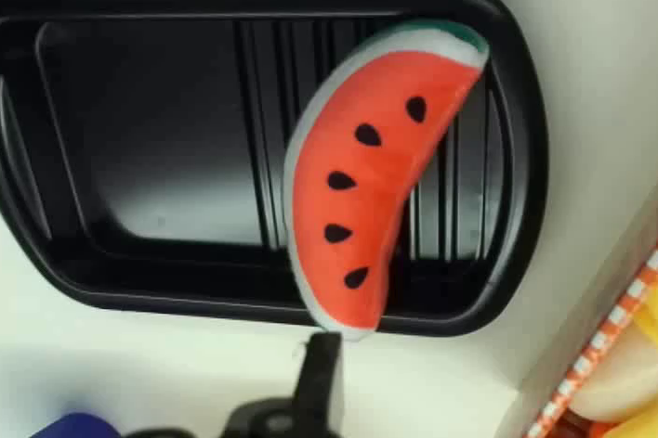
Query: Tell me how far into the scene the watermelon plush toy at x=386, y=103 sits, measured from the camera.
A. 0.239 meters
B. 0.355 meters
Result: A
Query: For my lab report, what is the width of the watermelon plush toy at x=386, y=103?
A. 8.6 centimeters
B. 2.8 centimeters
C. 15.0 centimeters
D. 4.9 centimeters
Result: D
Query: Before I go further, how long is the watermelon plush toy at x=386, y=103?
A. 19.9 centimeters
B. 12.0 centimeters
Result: B
